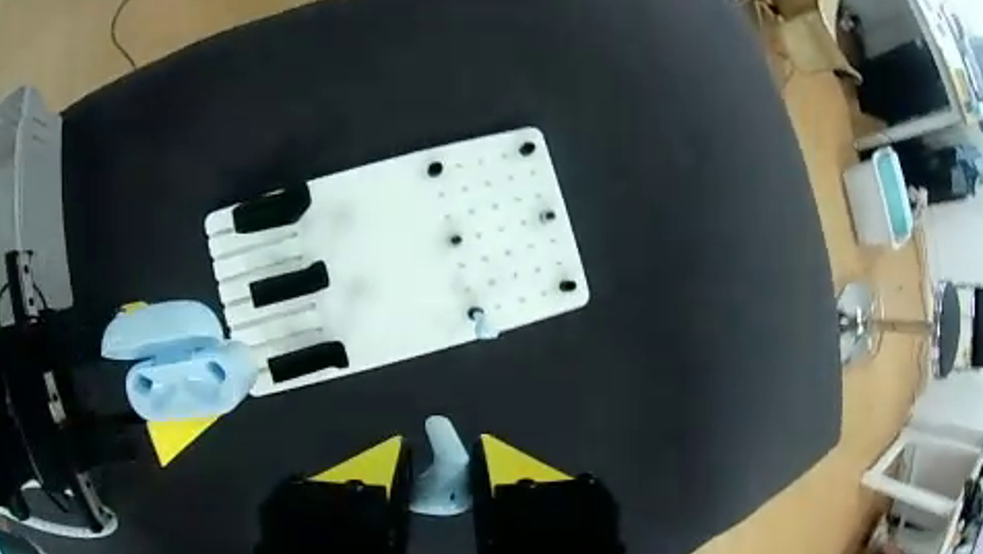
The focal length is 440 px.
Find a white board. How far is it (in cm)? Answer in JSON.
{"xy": [428, 236], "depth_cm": 34.5}
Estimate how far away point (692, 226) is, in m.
0.379
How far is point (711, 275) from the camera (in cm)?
38.0
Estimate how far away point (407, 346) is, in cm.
34.2
